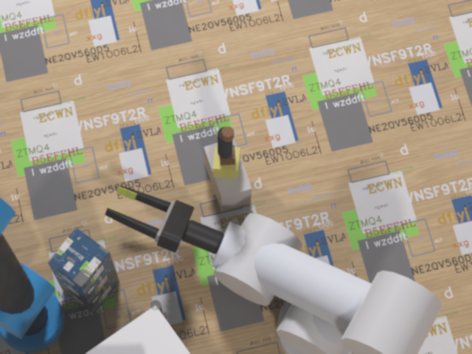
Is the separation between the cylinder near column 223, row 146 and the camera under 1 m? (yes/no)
No.
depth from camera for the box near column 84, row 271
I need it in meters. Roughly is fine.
1.9 m.
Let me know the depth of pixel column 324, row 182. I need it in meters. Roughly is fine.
2.2 m.
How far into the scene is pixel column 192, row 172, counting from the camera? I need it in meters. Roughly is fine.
2.2 m.
